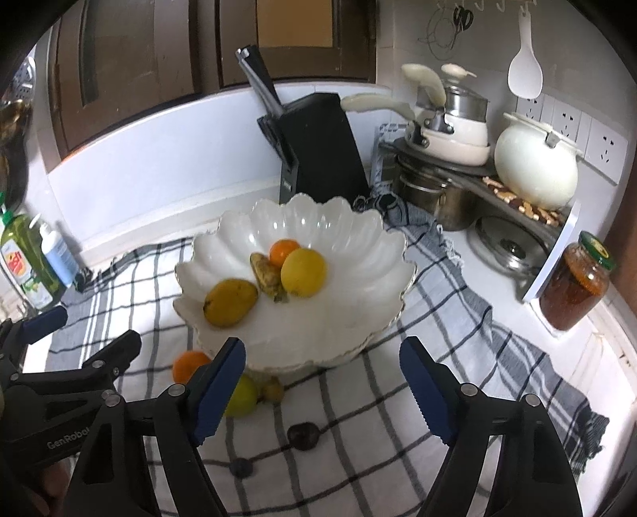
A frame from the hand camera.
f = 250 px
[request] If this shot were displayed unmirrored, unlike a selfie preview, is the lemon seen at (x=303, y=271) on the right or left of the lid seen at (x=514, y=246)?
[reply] left
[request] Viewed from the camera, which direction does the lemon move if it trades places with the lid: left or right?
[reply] right
